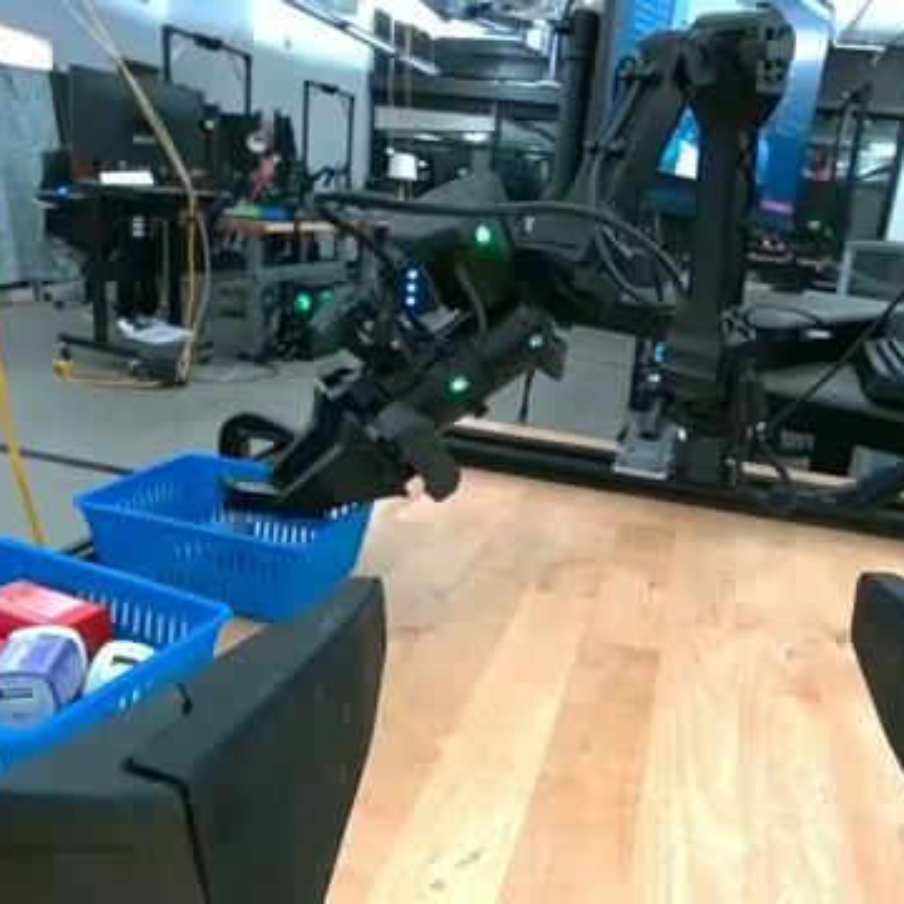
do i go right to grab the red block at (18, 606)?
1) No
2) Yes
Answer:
1
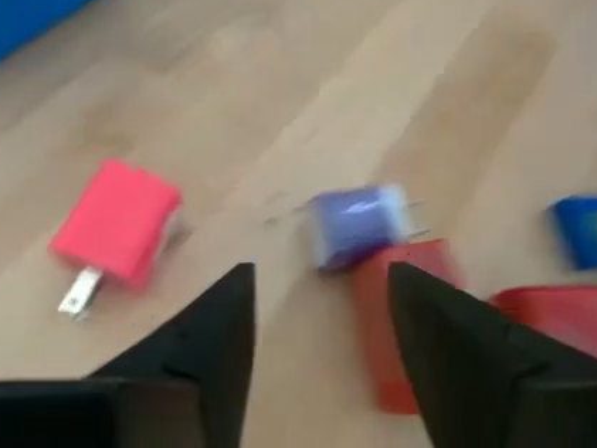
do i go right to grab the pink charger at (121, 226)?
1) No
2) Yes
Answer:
1
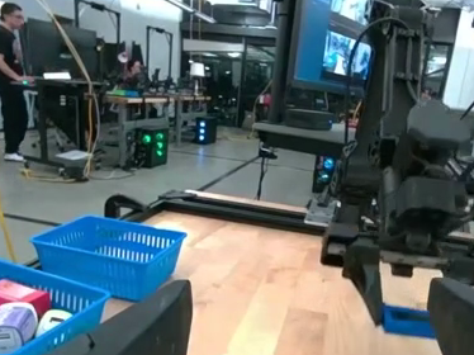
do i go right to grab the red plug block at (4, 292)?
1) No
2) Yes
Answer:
1
